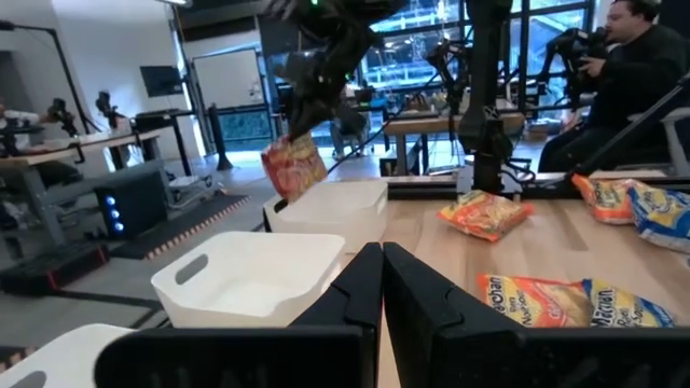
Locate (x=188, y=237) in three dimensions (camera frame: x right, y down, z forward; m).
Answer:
(-1.443, 0.362, 3.132)

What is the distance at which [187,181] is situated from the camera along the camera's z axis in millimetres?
4006

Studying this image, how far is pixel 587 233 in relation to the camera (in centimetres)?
54.4

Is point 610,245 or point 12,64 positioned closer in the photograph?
point 610,245

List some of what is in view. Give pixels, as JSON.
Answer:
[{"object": "person", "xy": [636, 65]}]

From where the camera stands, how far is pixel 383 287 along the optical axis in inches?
3.20

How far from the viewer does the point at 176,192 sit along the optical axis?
3941mm

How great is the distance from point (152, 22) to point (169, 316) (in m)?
5.13

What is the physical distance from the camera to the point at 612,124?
196.4 cm

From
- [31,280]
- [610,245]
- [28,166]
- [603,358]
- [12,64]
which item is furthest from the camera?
[12,64]

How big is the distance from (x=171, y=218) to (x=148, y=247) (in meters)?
0.78

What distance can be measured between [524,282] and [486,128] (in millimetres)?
373

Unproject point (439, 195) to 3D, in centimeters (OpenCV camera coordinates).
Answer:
(20.1, -0.4, 77.2)

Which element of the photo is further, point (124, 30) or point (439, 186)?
point (124, 30)

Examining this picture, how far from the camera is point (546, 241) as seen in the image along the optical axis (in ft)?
1.75

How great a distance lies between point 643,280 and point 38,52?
205.44 inches

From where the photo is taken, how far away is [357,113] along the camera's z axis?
0.53m

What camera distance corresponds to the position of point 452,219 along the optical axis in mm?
593
